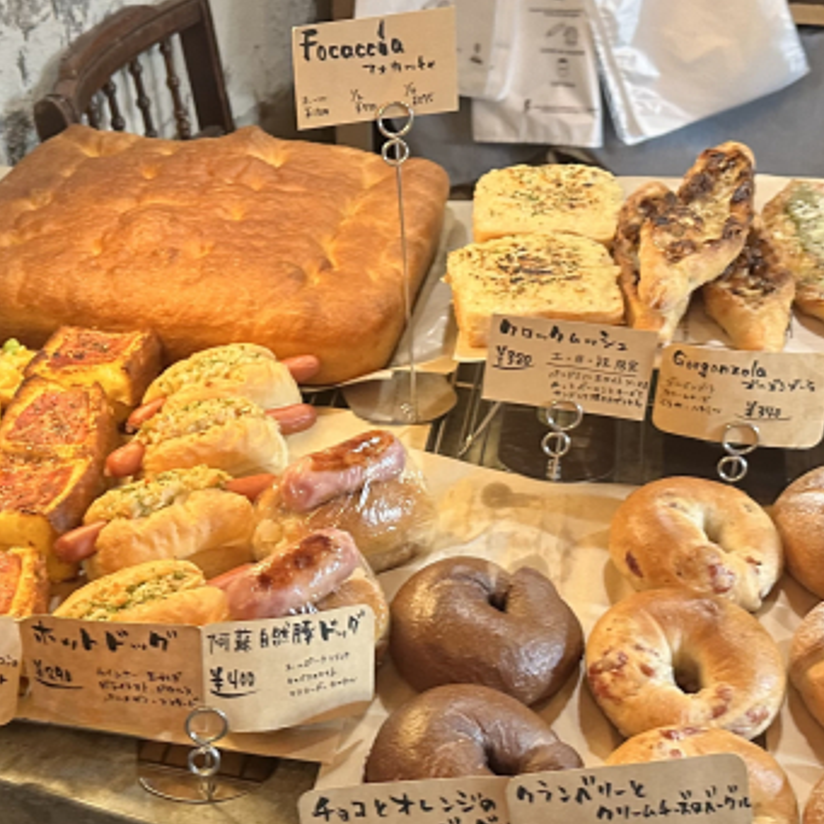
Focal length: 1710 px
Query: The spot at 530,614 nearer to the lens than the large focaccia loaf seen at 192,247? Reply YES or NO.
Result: YES
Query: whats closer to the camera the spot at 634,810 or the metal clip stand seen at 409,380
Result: spot at 634,810
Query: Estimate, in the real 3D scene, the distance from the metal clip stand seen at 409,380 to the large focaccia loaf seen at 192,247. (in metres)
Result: 0.169
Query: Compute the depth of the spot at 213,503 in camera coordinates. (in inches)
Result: 35.1
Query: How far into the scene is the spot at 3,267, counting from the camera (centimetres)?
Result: 108.7
